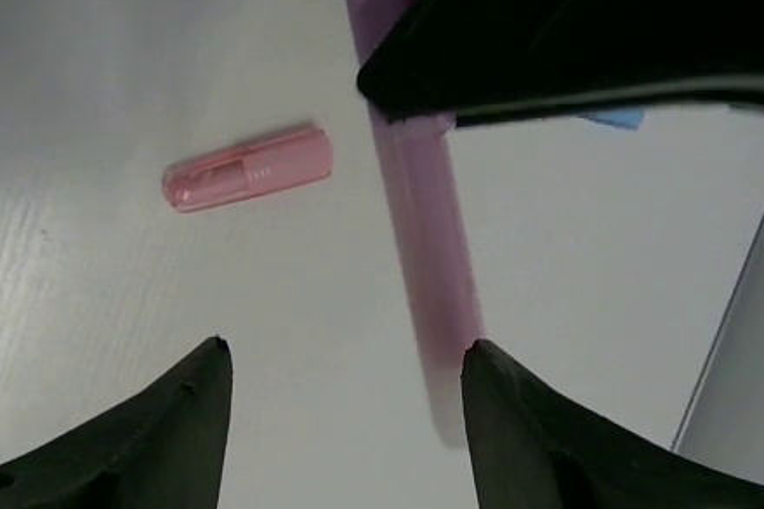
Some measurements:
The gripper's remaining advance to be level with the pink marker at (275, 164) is 169 millimeters.
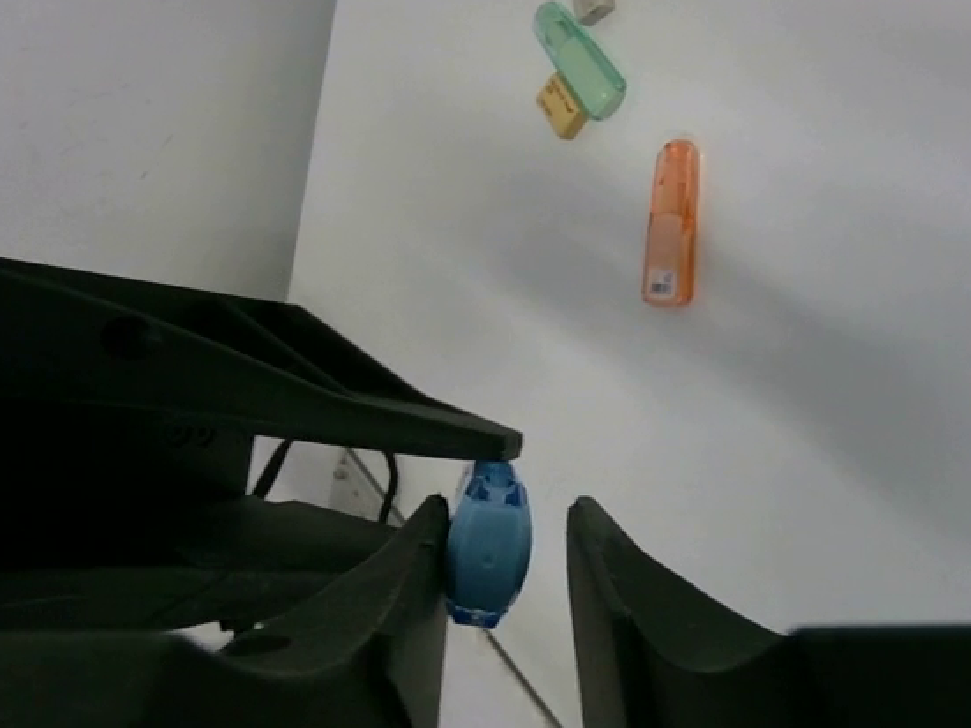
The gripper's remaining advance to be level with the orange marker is 227 millimeters.
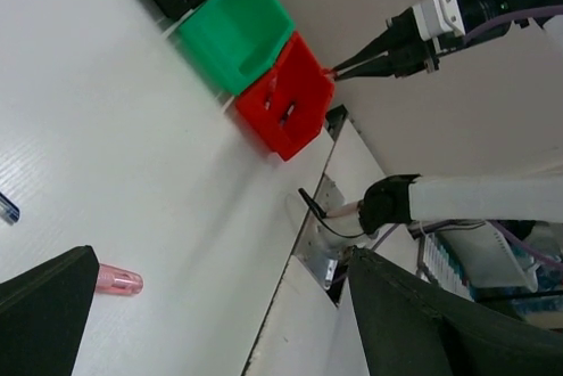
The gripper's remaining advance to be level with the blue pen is 165 millimeters.
